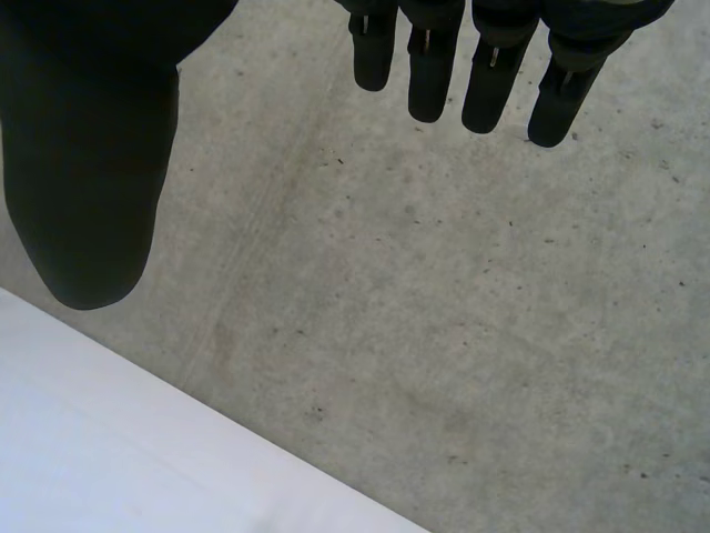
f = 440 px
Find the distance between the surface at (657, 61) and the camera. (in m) About 0.60 meters.
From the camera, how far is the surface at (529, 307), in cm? It's roughly 61 centimeters from the lens.
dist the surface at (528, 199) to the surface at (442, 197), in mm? Roughly 121 millimeters.
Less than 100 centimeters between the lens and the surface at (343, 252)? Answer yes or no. Yes.
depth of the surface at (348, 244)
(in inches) Roughly 26 inches.
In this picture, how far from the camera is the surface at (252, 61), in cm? Somewhere near 69 centimeters.
